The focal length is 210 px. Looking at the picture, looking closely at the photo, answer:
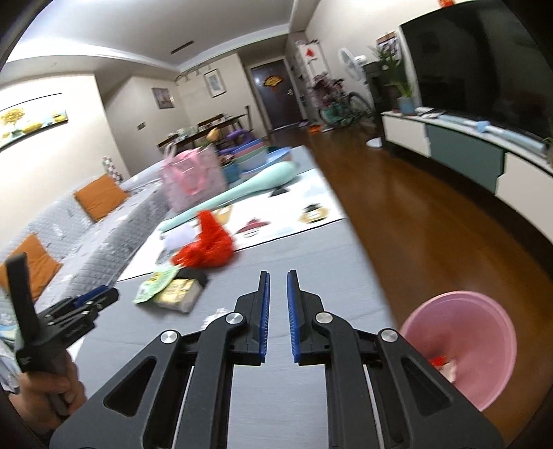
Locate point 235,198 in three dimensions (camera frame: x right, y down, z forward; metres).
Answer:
(-0.123, -0.085, 0.626)

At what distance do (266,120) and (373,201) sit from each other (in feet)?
16.838

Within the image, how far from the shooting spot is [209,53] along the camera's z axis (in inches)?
130.24

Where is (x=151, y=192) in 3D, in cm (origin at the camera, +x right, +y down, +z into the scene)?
(-100.4, -27.4, 147.8)

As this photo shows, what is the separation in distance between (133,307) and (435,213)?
1267 millimetres

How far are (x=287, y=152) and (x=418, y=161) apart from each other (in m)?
1.399

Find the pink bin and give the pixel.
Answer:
(459,345)

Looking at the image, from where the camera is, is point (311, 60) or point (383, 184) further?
point (311, 60)

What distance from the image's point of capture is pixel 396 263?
0.753 metres

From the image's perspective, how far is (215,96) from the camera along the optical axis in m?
4.146

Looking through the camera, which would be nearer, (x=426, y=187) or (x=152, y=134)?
(x=426, y=187)

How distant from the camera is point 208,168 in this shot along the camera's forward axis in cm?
65.2

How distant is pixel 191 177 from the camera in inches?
24.35

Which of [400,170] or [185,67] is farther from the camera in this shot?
[185,67]

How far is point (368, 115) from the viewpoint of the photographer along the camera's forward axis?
2159 mm

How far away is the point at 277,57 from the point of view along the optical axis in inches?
182.74

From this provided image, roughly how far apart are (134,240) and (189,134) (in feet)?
10.025

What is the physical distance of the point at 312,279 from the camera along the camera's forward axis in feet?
0.929
